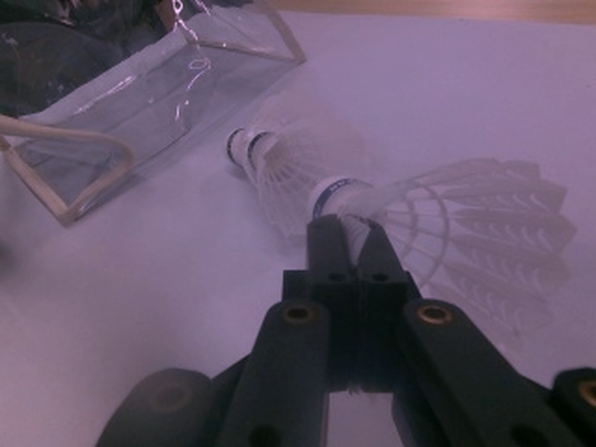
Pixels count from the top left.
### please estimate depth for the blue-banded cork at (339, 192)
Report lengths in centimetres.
15.6

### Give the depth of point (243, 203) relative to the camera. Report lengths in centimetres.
25.4

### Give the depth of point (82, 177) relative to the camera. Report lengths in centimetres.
32.3

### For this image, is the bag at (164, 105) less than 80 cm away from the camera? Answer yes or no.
Yes.

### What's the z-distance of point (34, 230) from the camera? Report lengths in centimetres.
30.4

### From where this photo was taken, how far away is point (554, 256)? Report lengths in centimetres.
13.3

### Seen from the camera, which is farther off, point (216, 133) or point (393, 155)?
point (216, 133)

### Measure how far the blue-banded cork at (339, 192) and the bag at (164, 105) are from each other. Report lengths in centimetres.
29.7

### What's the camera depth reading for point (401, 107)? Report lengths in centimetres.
27.6

